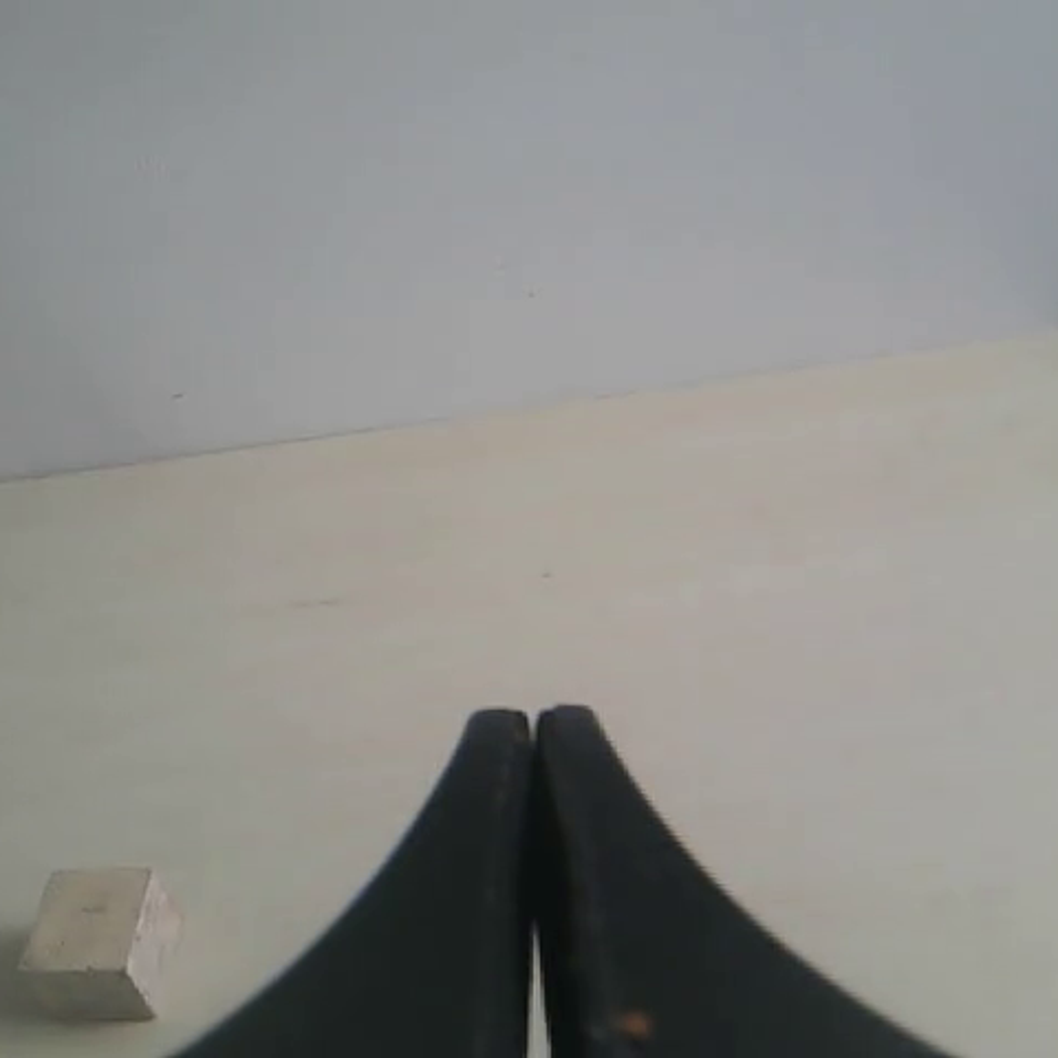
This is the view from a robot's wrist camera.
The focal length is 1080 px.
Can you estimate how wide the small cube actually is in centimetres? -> 4.6 centimetres
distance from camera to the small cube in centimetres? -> 38.5 centimetres
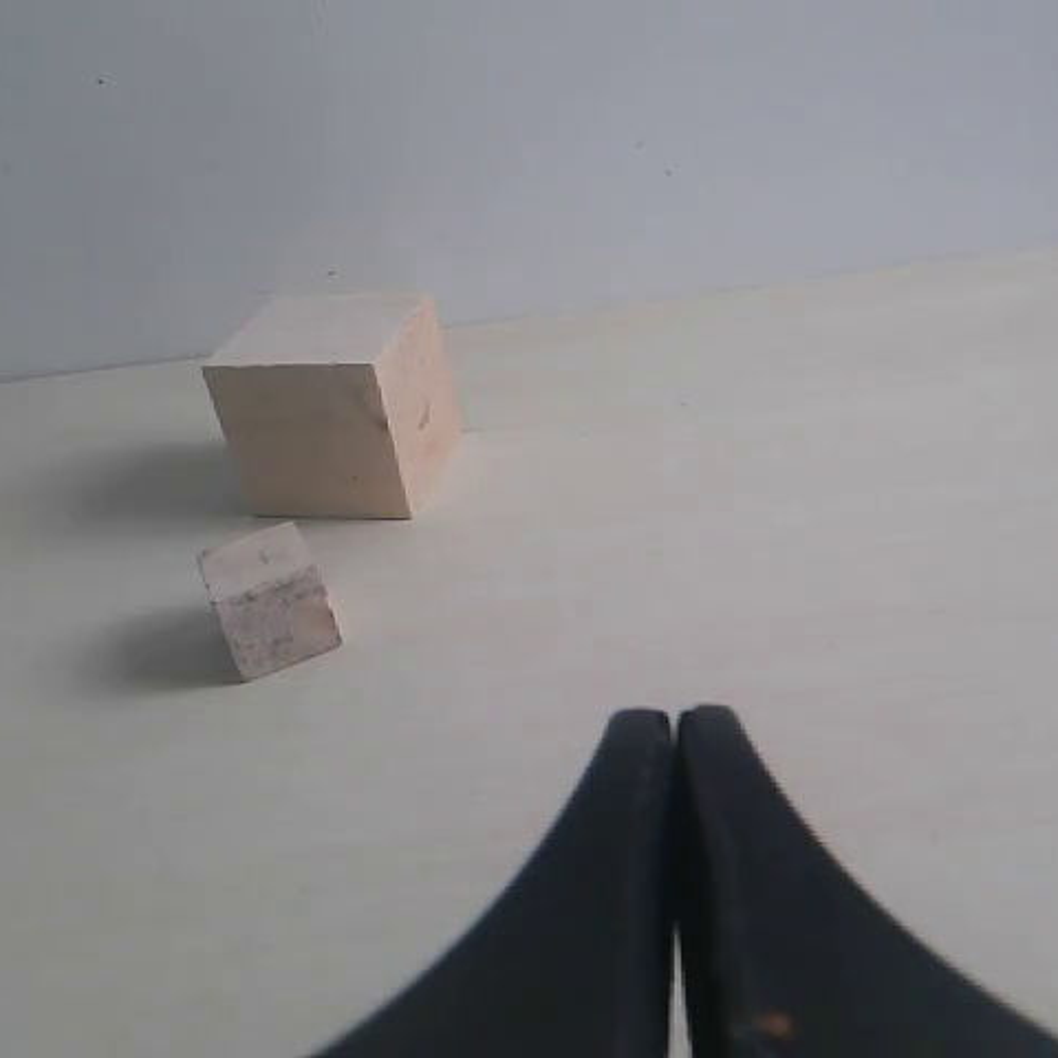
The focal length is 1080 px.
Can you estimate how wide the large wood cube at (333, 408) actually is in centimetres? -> 11.0 centimetres
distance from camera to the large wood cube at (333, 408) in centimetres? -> 45.6 centimetres
